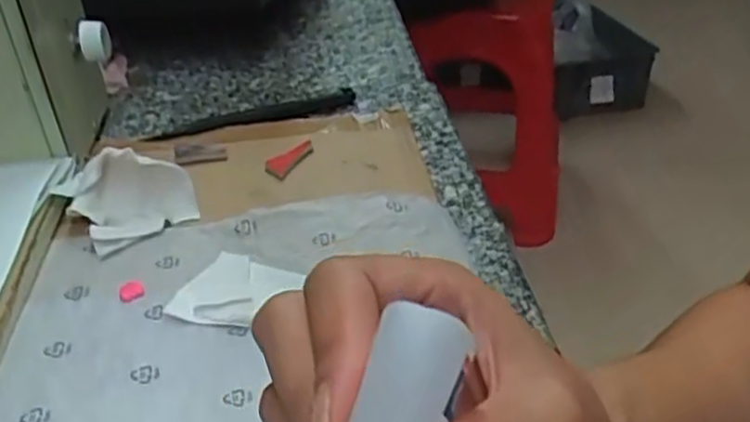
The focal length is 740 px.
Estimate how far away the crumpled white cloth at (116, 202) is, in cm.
40.5
